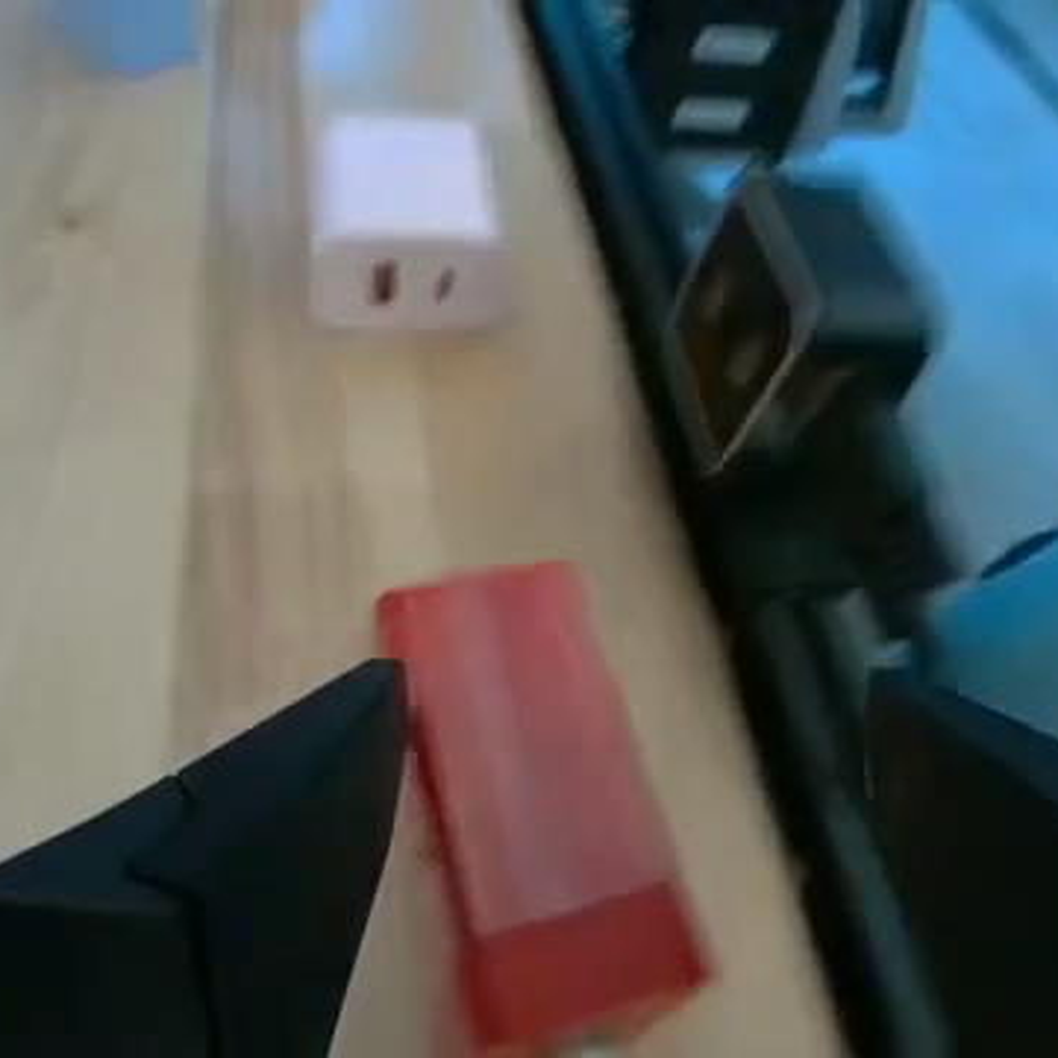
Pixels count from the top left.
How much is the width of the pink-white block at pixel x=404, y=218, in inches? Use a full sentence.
The breadth of the pink-white block at pixel x=404, y=218 is about 1.5 inches.
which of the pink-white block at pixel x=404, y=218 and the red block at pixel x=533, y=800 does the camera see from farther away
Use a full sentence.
Of the pink-white block at pixel x=404, y=218 and the red block at pixel x=533, y=800, the one sitting further away is the pink-white block.
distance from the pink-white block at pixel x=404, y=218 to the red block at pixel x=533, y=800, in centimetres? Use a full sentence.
A string stretched from the pink-white block at pixel x=404, y=218 to the red block at pixel x=533, y=800 would measure 13.5 centimetres.
